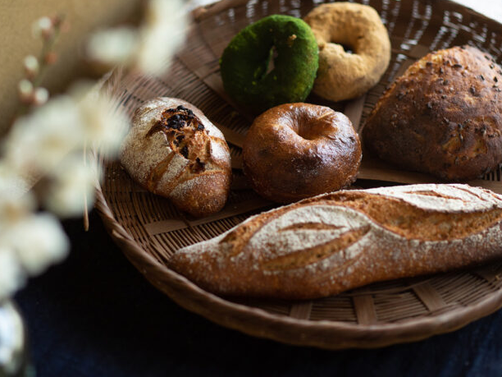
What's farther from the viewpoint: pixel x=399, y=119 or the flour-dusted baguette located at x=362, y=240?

That would be pixel x=399, y=119.

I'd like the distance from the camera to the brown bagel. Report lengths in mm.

Maybe 659 mm.

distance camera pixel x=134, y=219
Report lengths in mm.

I'd say 656 mm.

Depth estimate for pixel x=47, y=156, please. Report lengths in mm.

The camera is 365 mm from pixel x=47, y=156.

